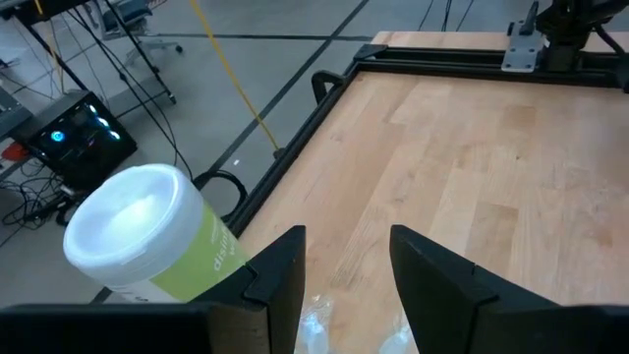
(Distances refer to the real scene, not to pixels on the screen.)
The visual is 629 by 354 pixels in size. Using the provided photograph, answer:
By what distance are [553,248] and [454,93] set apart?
32.1 centimetres

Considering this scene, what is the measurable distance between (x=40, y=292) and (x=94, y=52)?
9.014 ft

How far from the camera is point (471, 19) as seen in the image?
2365 mm

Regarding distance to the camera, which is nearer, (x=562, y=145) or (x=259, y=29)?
(x=562, y=145)

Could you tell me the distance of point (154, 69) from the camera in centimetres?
280.3

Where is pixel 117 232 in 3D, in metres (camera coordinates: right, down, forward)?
(-0.152, 0.040, 0.240)

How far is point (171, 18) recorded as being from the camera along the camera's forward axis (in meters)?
4.162

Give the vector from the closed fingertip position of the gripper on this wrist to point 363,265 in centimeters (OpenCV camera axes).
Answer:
(4.8, 8.9, 29.5)

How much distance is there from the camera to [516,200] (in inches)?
16.25

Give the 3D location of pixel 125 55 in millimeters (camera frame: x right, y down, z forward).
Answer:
(-1989, -1293, 3272)

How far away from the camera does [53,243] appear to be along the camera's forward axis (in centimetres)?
188.7

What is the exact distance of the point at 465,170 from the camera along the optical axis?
463 mm

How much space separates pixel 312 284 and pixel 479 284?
35.9 cm

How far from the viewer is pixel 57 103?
6.673 ft

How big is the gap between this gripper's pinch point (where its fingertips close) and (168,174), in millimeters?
215

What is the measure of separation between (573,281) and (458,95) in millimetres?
354

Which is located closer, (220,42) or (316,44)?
(316,44)

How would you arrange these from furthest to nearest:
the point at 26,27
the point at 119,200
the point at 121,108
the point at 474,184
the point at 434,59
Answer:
1. the point at 121,108
2. the point at 26,27
3. the point at 434,59
4. the point at 474,184
5. the point at 119,200

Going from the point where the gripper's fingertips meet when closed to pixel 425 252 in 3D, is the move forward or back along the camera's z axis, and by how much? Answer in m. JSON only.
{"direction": "back", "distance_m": 0.027}

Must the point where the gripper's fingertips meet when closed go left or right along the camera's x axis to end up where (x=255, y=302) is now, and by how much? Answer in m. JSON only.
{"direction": "left", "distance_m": 0.022}

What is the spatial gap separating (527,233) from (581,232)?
0.183 ft

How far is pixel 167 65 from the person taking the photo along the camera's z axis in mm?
3201

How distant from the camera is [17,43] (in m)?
3.380

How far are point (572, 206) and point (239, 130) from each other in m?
2.011

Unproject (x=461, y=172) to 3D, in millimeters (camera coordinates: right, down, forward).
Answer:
(210, -11, 462)

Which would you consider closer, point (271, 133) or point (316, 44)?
point (271, 133)

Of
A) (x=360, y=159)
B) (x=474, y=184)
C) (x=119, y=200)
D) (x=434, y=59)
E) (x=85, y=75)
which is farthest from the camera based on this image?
(x=85, y=75)
